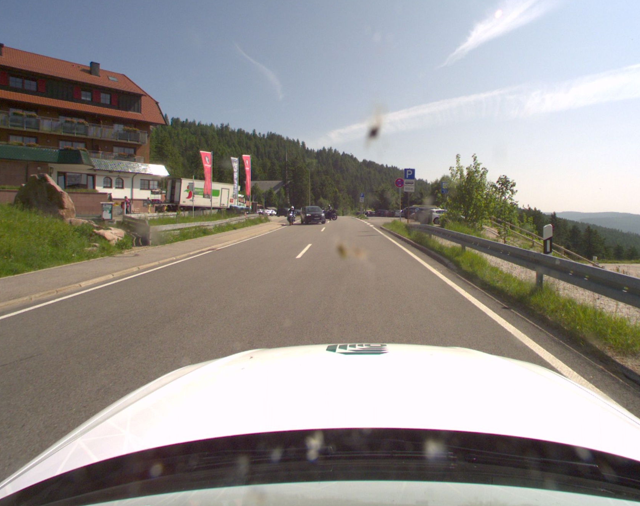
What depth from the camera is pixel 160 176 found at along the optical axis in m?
46.6

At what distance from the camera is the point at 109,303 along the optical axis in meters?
6.62

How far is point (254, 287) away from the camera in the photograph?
7.26 meters

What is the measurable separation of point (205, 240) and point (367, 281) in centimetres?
1134

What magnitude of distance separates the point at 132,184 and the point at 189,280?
41465 millimetres

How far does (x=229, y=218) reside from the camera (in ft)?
94.7

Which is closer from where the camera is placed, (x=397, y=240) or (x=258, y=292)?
(x=258, y=292)

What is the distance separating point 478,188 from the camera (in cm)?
2185

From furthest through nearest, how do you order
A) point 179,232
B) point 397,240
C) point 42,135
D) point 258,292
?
1. point 42,135
2. point 179,232
3. point 397,240
4. point 258,292

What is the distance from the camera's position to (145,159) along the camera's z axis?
46002mm

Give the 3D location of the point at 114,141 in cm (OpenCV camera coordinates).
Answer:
(-2349, -1277, 4360)

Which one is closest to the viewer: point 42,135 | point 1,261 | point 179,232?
point 1,261

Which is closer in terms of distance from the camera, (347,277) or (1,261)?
(347,277)

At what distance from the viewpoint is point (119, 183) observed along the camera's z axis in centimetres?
4377

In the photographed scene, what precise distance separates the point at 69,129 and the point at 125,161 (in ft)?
26.1

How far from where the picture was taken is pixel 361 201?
49.9 meters

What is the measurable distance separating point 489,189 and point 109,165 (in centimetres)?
3928

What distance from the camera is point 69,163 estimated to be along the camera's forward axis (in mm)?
34704

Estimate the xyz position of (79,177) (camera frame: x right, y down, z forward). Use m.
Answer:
(-26.39, -8.44, 42.86)

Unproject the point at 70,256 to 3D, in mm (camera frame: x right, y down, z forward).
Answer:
(-6740, 29, 10874)

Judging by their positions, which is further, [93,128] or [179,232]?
[93,128]

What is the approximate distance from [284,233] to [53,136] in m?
32.9

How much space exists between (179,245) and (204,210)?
18374mm
